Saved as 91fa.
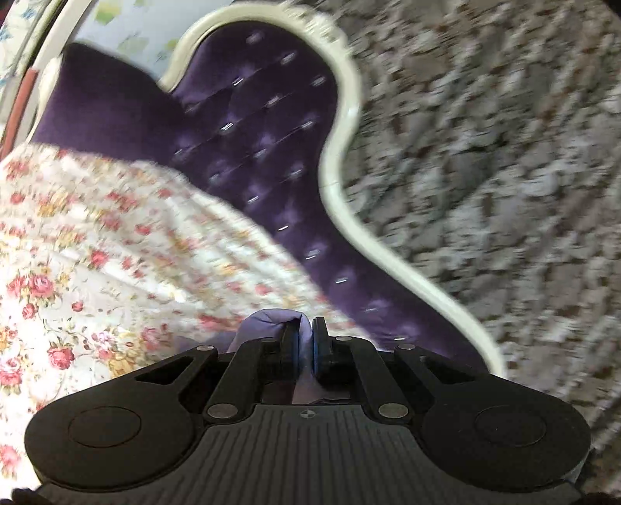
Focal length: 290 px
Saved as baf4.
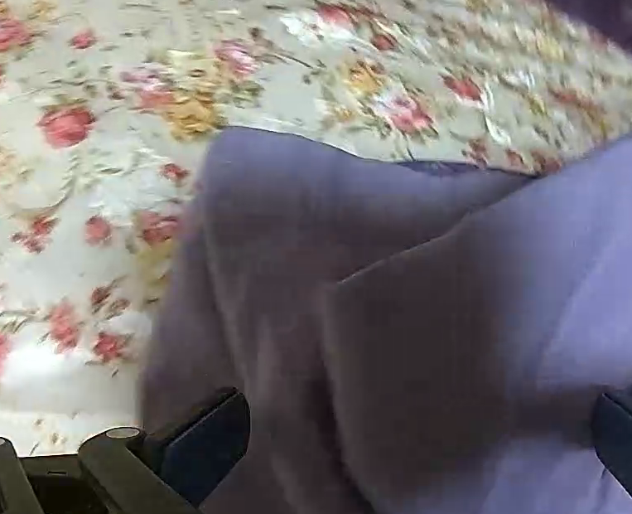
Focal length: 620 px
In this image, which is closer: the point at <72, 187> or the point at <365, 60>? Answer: the point at <72, 187>
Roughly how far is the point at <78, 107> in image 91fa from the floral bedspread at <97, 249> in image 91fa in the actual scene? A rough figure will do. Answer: 314 millimetres
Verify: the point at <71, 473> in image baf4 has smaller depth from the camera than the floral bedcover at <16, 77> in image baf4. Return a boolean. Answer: true
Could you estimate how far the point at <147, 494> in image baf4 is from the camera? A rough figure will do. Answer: 81 millimetres
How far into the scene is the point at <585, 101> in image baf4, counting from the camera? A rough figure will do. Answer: 465 millimetres
